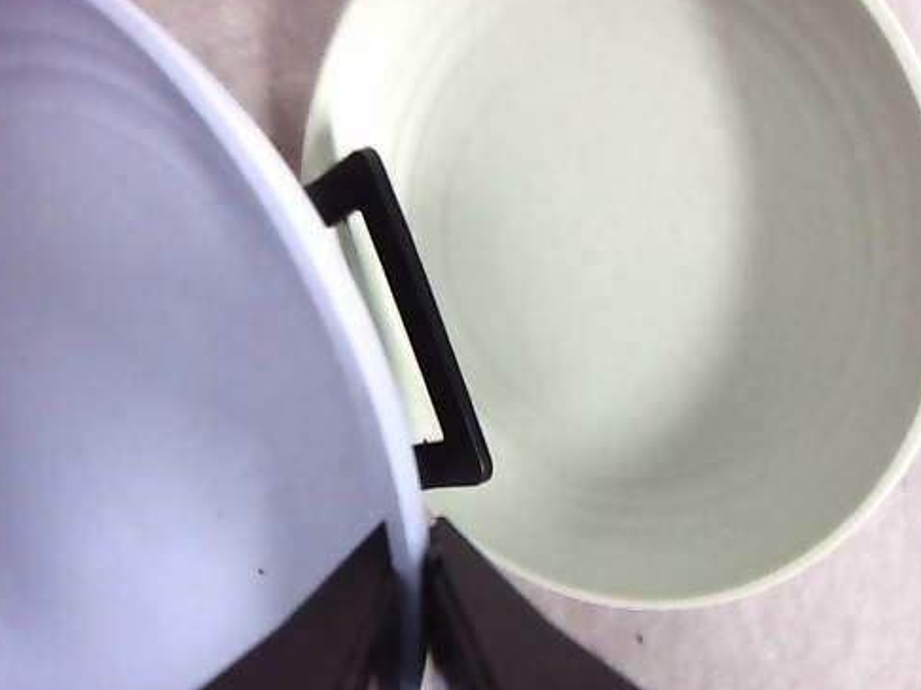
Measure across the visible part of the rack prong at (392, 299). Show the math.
Actual span ~ 10.7 cm
Opposite edges: (338, 161), (467, 485)
Apparent span = sqrt((467 - 338)**2 + (485 - 161)**2) = 349 px
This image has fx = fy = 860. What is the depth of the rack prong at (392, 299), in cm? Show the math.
Distance from the camera = focal length * actual span / apparent span = 860 * 10.7 / 349 = 26.4 cm
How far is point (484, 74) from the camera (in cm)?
25.6
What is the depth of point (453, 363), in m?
0.262
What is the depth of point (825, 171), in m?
0.216
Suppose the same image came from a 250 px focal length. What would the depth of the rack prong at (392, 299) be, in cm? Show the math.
Distance from the camera = focal length * actual span / apparent span = 250 * 10.7 / 349 = 7.7 cm
